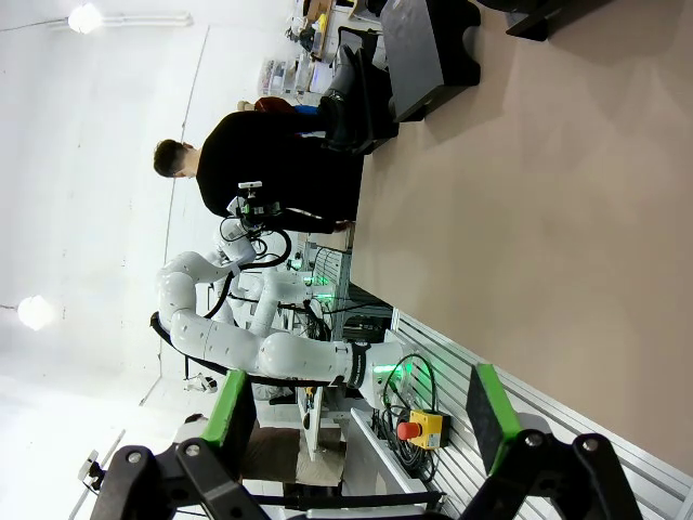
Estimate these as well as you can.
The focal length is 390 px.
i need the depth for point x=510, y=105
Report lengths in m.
0.45 m

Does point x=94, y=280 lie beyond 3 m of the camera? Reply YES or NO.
YES

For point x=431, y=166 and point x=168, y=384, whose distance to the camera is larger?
point x=168, y=384

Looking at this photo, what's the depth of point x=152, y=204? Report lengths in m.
4.42 m

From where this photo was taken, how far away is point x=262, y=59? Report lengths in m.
4.84 m

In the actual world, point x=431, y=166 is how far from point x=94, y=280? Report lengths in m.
4.80 m

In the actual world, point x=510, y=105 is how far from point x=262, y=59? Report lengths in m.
5.33 m

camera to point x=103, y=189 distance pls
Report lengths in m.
4.21 m

